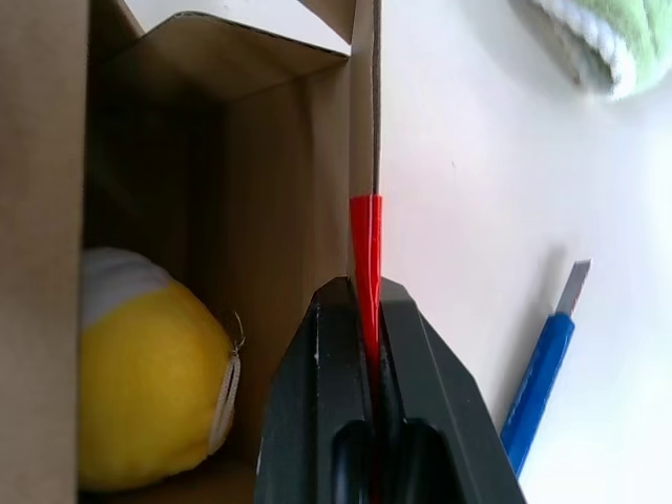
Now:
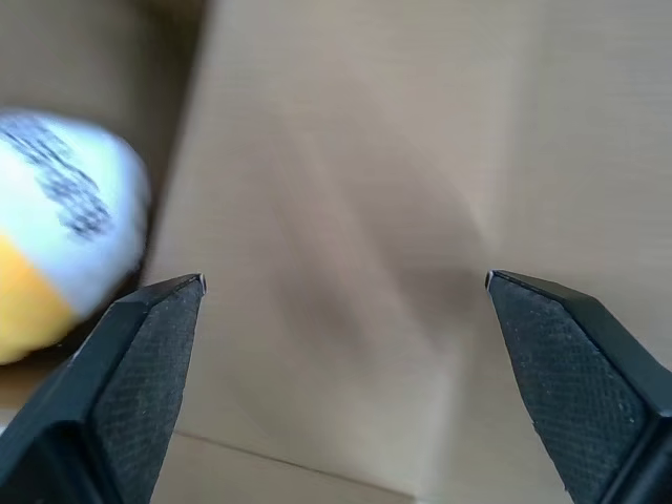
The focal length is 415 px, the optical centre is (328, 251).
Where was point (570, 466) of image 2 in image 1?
on the gripper
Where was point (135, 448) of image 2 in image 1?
on the gripper
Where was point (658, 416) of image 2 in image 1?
on the gripper
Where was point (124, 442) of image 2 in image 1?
on the gripper
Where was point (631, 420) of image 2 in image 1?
on the gripper
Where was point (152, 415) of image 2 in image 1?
on the gripper
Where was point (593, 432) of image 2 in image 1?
on the gripper
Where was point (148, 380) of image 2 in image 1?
on the gripper
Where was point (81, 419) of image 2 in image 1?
on the gripper
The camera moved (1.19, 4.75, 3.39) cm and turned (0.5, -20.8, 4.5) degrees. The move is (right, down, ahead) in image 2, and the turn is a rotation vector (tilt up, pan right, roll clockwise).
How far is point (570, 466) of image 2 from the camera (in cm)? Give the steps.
Match in image 1: it moves with the camera, so can't triangulate
Estimated depth ≈ 7.1 cm
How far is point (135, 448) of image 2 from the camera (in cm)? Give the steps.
Match in image 1: it moves with the camera, so can't triangulate
Estimated depth ≈ 6.7 cm
